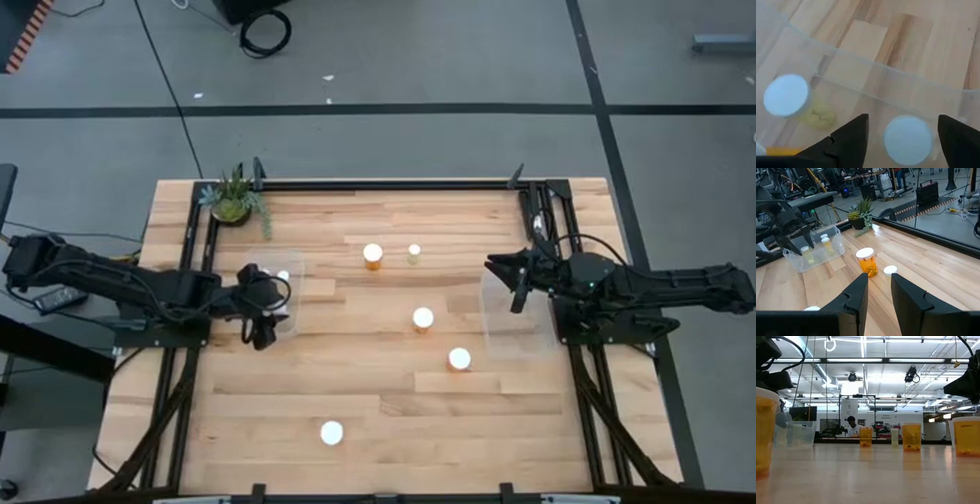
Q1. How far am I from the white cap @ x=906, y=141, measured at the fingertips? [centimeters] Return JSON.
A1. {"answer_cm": 1.5}

